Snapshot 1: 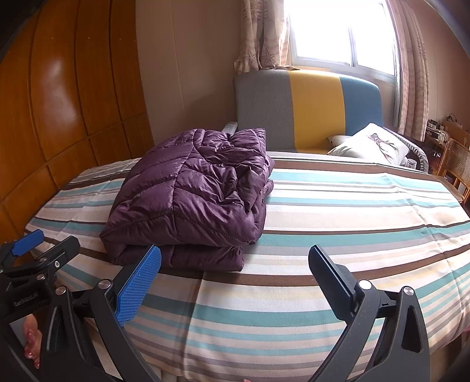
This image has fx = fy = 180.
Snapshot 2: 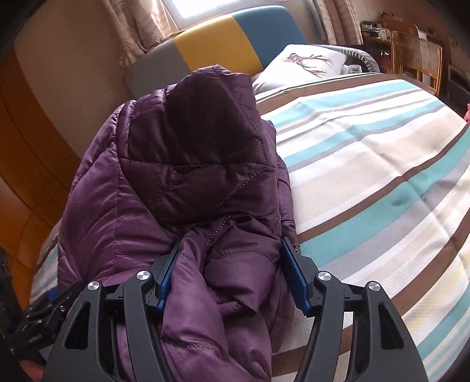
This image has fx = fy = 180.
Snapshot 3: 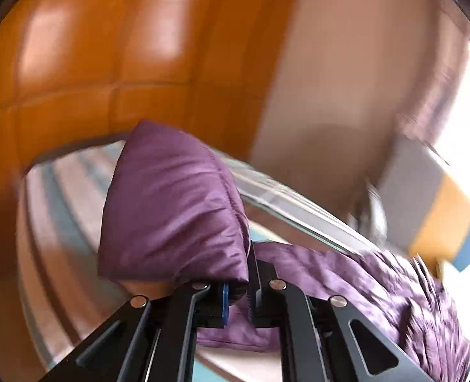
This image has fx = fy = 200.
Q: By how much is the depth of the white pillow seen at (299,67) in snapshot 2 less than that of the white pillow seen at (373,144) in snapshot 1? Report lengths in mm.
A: 156
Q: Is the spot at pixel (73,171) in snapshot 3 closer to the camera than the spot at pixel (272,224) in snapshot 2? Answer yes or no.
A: no
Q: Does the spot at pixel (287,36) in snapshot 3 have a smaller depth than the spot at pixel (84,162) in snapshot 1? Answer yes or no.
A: no
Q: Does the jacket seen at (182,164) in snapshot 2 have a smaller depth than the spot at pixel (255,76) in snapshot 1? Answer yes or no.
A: yes
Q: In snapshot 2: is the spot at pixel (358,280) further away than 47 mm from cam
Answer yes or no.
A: yes
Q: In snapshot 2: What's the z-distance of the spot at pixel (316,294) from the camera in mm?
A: 66
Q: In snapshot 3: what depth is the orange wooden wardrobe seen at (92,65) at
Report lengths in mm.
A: 423
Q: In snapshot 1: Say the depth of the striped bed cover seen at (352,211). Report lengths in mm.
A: 290
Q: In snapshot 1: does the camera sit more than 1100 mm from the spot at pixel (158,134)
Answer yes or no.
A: yes
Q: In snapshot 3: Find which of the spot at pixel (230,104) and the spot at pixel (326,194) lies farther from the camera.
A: spot at pixel (326,194)
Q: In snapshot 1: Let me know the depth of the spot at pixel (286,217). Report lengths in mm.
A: 304
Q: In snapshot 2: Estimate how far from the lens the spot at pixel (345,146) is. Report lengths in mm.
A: 175
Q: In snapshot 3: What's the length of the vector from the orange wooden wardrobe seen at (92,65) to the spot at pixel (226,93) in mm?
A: 748
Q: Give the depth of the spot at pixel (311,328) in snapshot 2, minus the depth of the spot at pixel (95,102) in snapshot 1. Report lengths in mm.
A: -797
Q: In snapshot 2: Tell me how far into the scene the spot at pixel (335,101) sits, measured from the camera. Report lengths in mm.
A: 238
